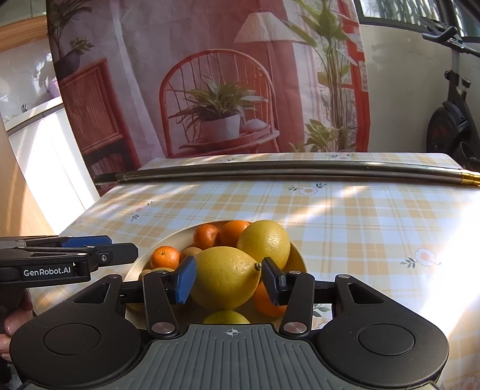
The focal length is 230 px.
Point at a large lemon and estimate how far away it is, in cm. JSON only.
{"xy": [264, 238], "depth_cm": 20.5}
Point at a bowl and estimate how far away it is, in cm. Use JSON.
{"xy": [189, 313], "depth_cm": 18.0}
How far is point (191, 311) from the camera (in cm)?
18.1
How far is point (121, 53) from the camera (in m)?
0.534
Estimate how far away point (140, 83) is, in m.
0.611
